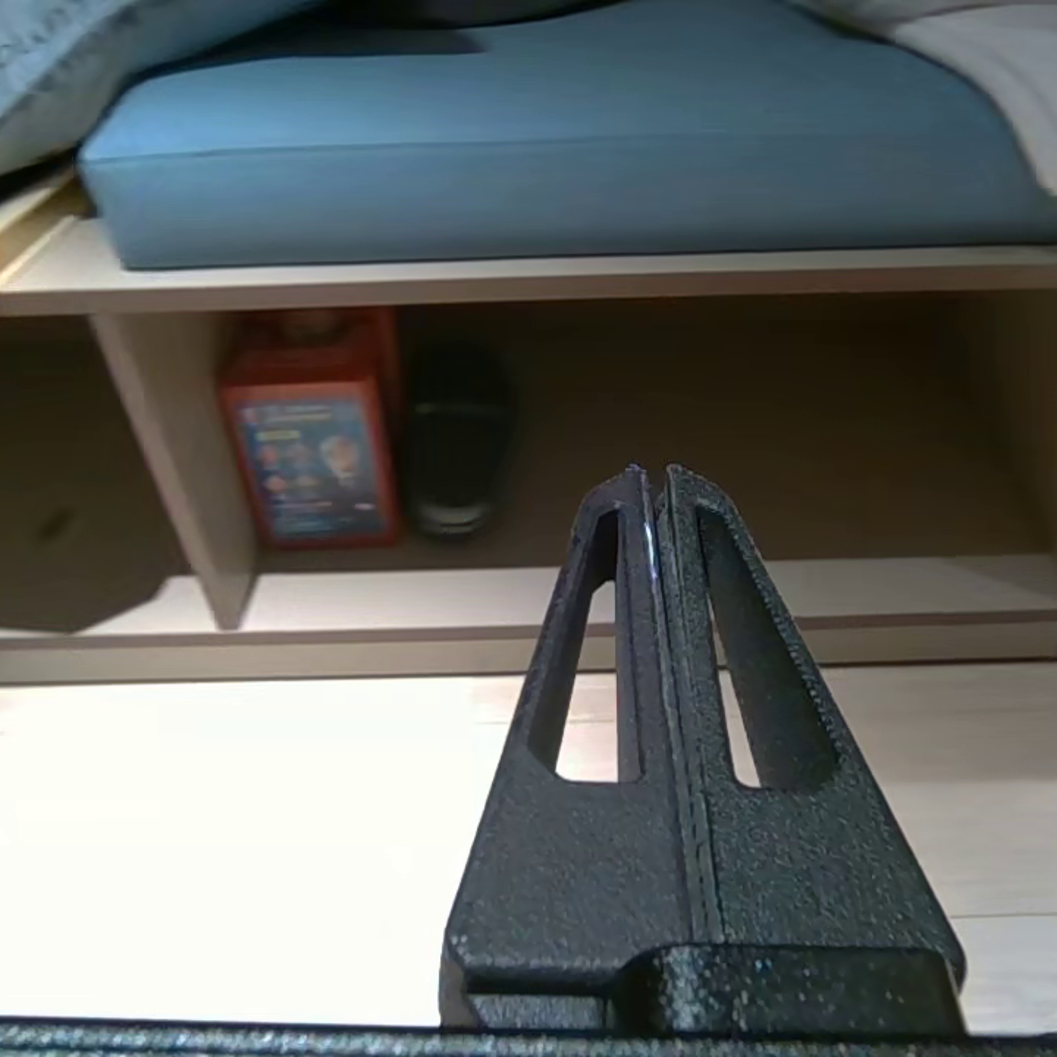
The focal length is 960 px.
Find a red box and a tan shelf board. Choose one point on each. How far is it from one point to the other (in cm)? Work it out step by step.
Red box: pixel (303, 405), depth ≈ 83.7 cm
Tan shelf board: pixel (74, 284), depth ≈ 64.0 cm
Offset in the image plane ≈ 11.4 cm
Depth offset = 83.7 - 64.0 = 19.7 cm
Total distance = √(offset in the image plane² + depth offset²) = √(11.4² + 19.7²) = 22.8 cm
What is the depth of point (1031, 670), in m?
0.92
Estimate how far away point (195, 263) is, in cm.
64.1
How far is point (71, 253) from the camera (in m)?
0.67
